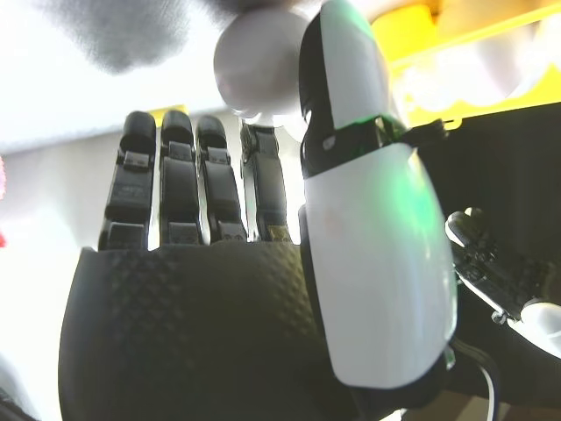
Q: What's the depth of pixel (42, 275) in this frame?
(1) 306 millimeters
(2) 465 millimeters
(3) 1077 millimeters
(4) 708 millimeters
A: (1) 306 millimeters
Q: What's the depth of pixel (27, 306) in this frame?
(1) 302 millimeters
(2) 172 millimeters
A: (1) 302 millimeters
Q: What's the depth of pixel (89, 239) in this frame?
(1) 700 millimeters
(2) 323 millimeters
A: (2) 323 millimeters
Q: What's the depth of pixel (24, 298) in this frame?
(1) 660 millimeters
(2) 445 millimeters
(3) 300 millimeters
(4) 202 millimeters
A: (3) 300 millimeters
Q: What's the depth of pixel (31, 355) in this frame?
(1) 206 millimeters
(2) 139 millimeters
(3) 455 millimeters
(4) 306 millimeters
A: (4) 306 millimeters
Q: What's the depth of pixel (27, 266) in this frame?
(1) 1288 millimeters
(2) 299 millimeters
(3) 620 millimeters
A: (2) 299 millimeters
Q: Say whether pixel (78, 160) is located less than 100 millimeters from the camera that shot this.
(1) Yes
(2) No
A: (2) No
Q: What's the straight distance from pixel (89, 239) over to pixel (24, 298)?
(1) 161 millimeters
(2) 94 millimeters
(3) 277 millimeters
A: (2) 94 millimeters
